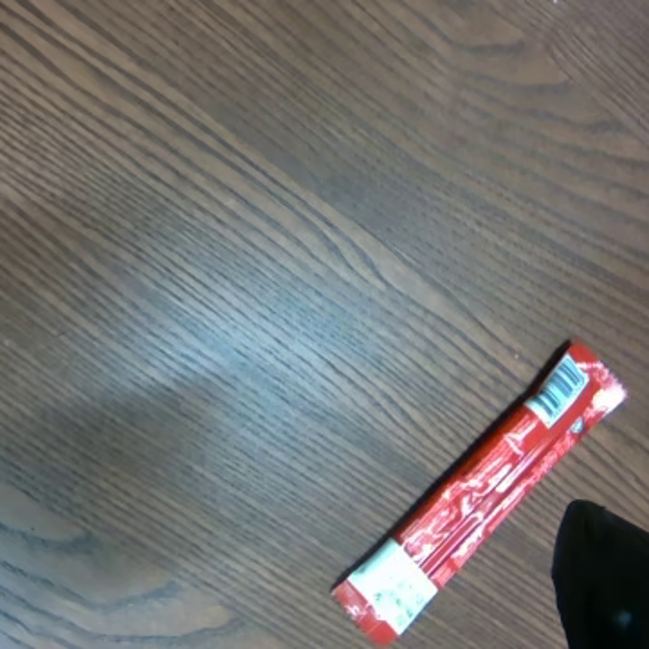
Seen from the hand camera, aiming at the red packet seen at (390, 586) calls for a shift down.
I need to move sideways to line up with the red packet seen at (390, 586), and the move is 6 centimetres to the right.
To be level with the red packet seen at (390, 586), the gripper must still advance 10 centimetres.
